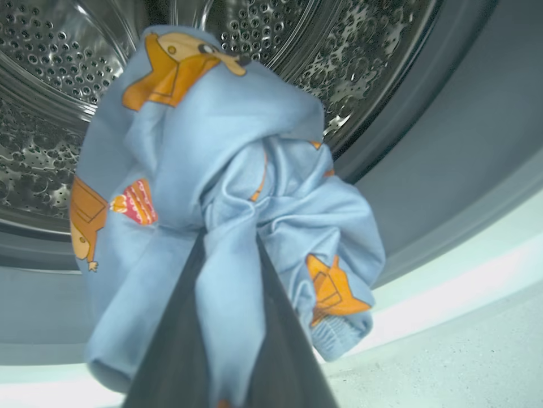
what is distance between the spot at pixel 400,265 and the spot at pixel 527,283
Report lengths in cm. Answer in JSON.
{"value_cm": 9}
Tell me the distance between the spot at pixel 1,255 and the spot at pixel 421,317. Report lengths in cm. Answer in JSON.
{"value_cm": 29}
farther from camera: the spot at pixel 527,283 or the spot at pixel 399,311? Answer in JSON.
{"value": "spot at pixel 399,311"}
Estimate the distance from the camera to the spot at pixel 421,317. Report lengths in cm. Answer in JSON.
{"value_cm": 20}
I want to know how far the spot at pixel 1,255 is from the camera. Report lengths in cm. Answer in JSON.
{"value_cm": 16}
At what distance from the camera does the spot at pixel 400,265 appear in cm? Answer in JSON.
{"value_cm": 14}
